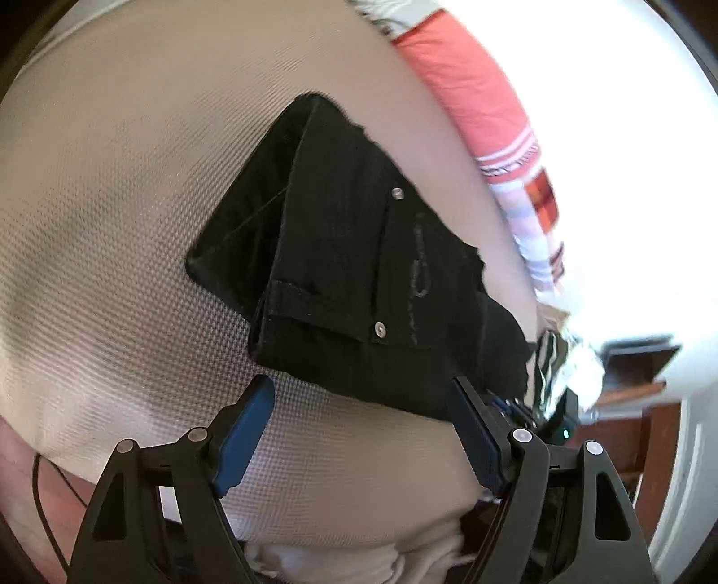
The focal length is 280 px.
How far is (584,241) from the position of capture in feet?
2.14

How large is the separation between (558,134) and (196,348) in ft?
2.37

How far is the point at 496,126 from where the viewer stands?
15.40 inches

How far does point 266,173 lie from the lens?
0.526 feet

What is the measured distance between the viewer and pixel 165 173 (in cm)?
12.1

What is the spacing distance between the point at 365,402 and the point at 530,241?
63.4cm

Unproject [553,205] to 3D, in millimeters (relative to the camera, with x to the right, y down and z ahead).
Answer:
(462, -236, 512)

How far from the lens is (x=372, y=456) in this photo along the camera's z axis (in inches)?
9.12

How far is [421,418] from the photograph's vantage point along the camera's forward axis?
0.956 ft

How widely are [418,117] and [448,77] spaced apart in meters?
0.13

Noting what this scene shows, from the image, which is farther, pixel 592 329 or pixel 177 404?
pixel 592 329

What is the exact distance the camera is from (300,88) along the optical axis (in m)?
0.19

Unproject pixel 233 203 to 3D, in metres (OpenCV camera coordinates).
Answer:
(-0.077, -0.061, 0.148)

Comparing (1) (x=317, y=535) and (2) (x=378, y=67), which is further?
(2) (x=378, y=67)

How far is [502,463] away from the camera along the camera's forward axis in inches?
2.52

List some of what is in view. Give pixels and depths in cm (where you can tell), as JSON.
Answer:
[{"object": "pink pillow", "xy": [471, 90], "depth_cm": 34.8}, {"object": "pants", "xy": [341, 269]}, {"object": "cover", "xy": [112, 224]}]

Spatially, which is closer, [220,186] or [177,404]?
[177,404]

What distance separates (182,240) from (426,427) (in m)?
0.30
